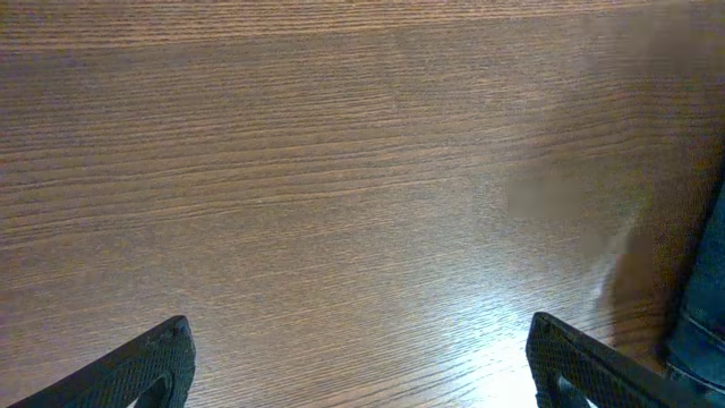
* **camera range to the bare wooden table at (339, 170):** 24.2 cm
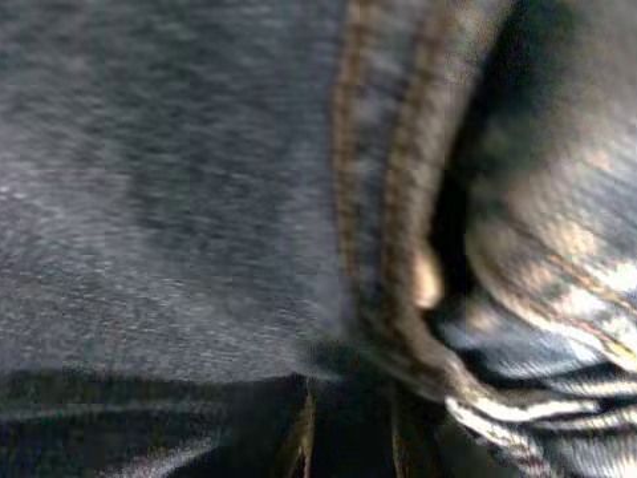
* **camera range to the spot at pixel (124, 300):** 10.2 cm
